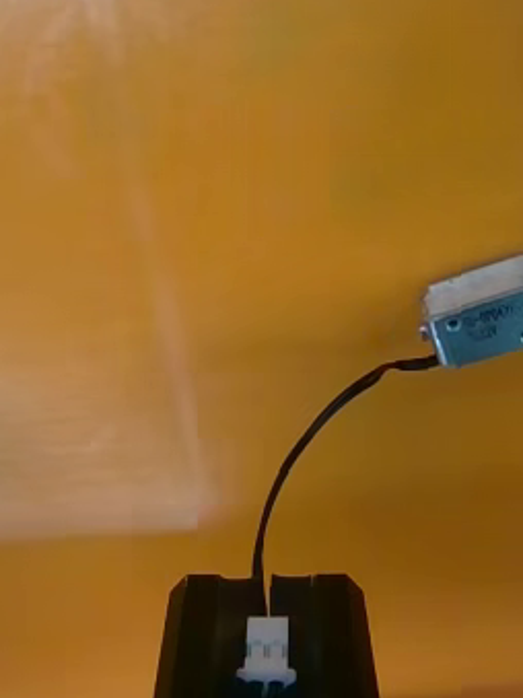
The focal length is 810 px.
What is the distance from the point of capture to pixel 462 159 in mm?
122

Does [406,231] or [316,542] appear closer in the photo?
[406,231]

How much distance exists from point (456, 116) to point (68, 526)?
104 millimetres

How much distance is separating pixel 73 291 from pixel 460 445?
0.241ft

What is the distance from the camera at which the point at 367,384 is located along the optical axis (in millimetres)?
143

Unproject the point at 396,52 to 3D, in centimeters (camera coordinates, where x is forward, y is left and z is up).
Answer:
(11.4, -2.0, 4.4)

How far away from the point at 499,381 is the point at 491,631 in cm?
5.9

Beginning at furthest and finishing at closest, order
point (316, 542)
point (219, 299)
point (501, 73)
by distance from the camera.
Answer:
point (316, 542) > point (219, 299) > point (501, 73)

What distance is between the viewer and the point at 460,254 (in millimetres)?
130

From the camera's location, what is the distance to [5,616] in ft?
0.570

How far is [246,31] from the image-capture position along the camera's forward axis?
113mm

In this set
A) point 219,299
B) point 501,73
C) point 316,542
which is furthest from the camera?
point 316,542

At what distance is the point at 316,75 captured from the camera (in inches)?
4.57

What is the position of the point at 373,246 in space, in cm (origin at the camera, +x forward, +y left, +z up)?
(13.0, -1.8, 1.7)

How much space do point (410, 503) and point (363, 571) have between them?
0.019m

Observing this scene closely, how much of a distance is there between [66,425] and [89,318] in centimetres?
2.3

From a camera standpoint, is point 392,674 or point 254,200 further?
point 392,674

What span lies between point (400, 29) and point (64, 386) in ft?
0.271

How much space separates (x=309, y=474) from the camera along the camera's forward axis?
0.153 m

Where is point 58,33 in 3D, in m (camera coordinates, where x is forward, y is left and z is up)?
(0.114, 0.030, 0.046)

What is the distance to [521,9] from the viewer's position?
0.110m

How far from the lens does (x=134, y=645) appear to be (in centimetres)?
17.7

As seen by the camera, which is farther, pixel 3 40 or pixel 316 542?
pixel 316 542
